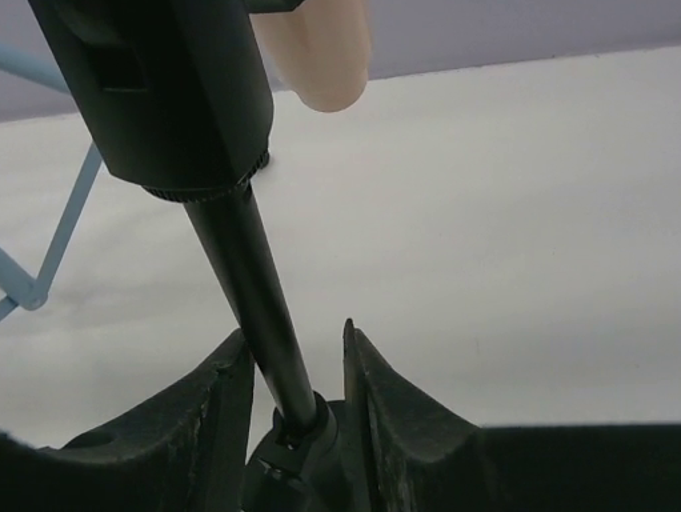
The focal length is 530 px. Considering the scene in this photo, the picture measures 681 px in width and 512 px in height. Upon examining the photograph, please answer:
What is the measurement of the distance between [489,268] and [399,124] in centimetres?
16.5

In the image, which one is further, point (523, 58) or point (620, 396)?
point (523, 58)

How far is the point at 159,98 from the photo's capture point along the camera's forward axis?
71 millimetres

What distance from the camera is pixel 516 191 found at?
16.04 inches

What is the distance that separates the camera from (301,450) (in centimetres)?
16.5

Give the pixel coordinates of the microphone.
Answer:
(313, 44)

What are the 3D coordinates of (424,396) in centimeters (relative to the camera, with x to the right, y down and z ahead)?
(1.5, 2.6, 9.6)

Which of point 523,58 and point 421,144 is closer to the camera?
point 421,144

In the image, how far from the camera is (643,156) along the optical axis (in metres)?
0.414

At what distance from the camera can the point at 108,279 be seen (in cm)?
39.9

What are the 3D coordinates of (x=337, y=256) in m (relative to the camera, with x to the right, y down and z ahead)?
(-0.002, 0.001, 0.388)

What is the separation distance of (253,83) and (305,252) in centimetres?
31.3

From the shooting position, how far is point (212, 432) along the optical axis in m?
0.082

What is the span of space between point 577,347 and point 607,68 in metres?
0.285

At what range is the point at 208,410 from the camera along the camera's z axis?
88 millimetres

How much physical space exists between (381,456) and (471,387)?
0.901ft

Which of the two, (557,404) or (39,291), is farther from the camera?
(39,291)

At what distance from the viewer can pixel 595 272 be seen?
0.358 meters
